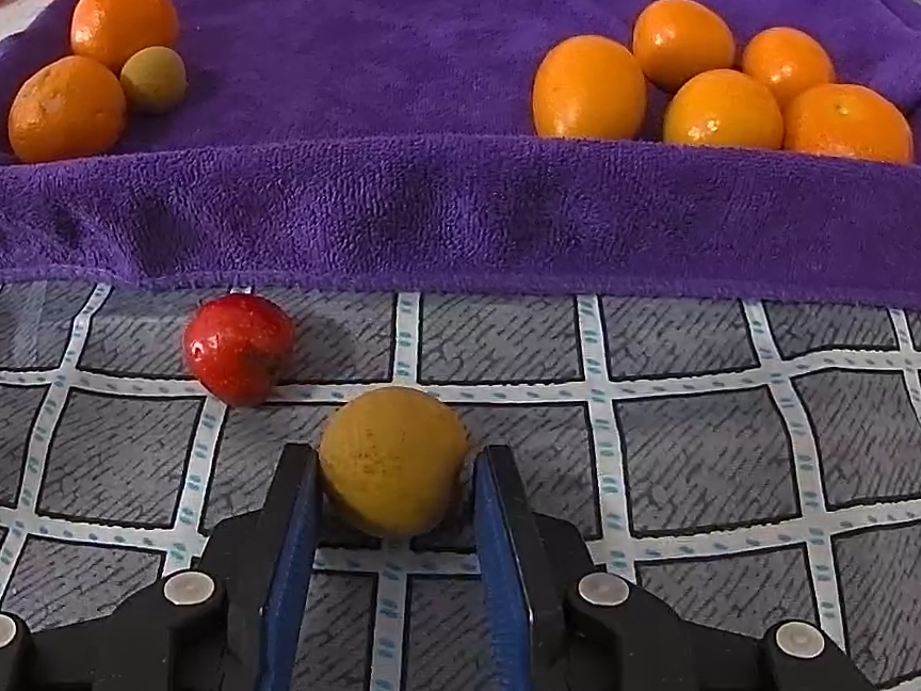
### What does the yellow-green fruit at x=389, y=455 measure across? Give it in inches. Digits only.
1.0

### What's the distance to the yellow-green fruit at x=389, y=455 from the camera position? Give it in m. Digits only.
0.109

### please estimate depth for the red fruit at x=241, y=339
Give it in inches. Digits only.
5.1

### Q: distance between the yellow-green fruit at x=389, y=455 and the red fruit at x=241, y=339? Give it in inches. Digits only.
1.6

